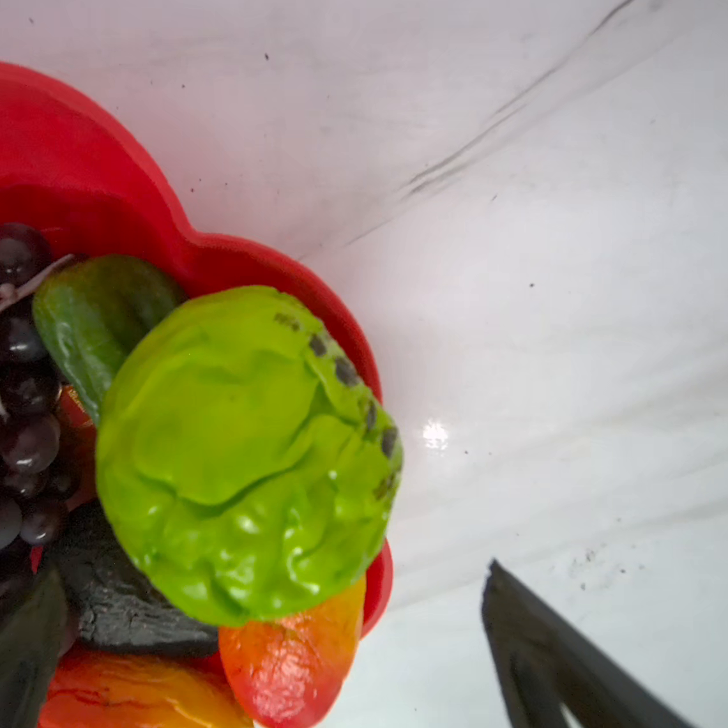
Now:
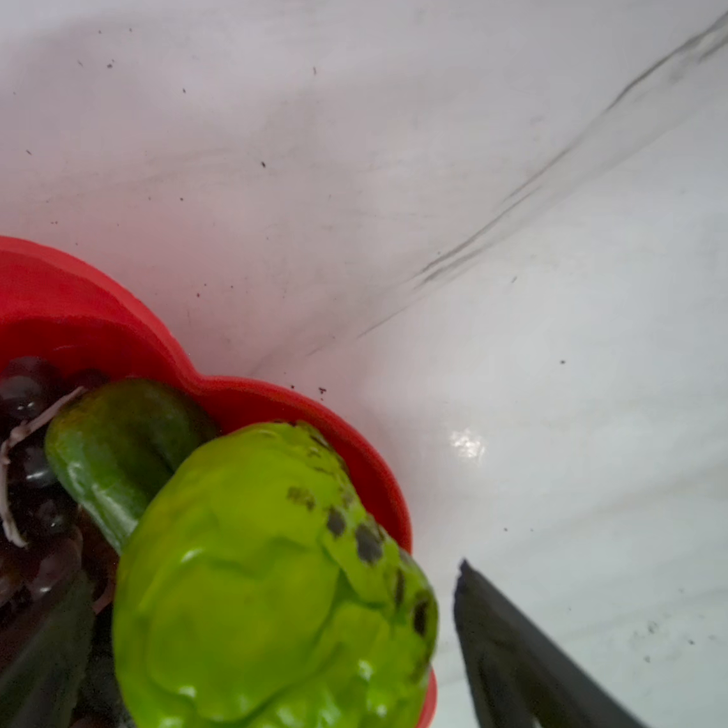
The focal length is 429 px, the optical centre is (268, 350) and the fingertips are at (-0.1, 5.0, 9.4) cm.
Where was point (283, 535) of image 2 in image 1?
[268, 348]
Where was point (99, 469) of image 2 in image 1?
[87, 326]
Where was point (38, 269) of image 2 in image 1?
[43, 112]
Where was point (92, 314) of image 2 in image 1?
[87, 185]
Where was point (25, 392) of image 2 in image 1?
[14, 257]
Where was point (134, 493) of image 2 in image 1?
[119, 355]
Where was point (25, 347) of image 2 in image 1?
[15, 216]
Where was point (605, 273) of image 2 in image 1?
[577, 198]
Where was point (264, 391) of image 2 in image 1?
[258, 252]
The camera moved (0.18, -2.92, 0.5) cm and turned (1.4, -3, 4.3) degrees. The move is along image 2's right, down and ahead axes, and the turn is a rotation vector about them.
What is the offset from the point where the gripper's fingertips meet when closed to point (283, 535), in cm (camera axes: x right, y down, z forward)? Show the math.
Match in image 1: (268, 348)
Lens distortion: small
With the camera's turn undone = (268, 348) rotated by (-1.4, 3, -4.3) degrees = (291, 358)
Shift in y = 358 - 535 = -177 px
Pixels from centre = 358 - 350 = 8 px
Depth = (focal length · move down - pixels from centre · move ahead) / shift = (429 · (-2.92) - 8 · 0.5) / (-177) = (-1252.68 - 4) / (-177) = -1256.68 / (-177) = 7.1 cm
Right of the camera ≈ 0.2 cm
Down from the camera ≈ 2.9 cm
From the fingertips = (right, down, depth) - fingertips = (0.2, 2.9, 7.1) - (-0.1, 5.0, 9.4) = (0.3, -2.1, -2.3) cm
Between the fingers? no
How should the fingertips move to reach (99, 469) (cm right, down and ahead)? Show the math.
Match in image 1: (87, 326)
Lens distortion: small
With the camera's turn undone = (87, 326) rotated by (-1.4, 3, -4.3) degrees = (112, 349)
Shift in y = 349 - 469 = -120 px
Pixels from centre = 349 - 350 = -1 px
Depth = (focal length · move down - pixels from centre · move ahead) / shift = (429 · (-2.92) - (-1) · 0.5) / (-120) = (-1252.68 - (-0.5)) / (-120) = -1252.18 / (-120) = 10.4 cm
Right of the camera ≈ -4.1 cm
Down from the camera ≈ 2.7 cm
From the fingertips = (right, down, depth) - fingertips = (-4.1, 2.7, 10.4) - (-0.1, 5.0, 9.4) = (-4.0, -2.3, 1.0) cm
Between the fingers? no
